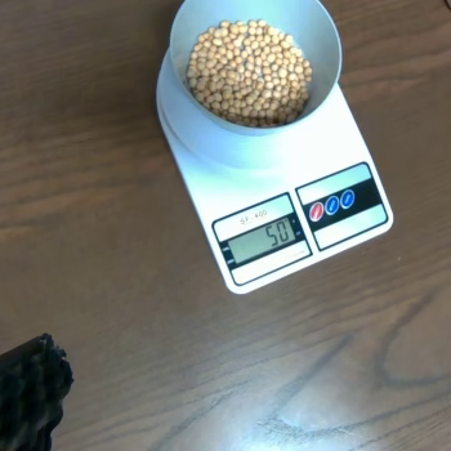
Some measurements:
Would the gripper still be short of the bowl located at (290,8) after advancing 40 cm in the direction it points? Answer in JSON.
Answer:
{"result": false}
Move the end effector until it points at the bowl — how far in each direction, sideways and vertical, in centimetres? Round it. Answer in JSON. Count right and up as positive.
Answer:
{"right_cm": 2, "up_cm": 8}
Is the scale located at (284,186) less than 19 cm from where the fingers end? Answer in JSON.
Answer:
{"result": false}
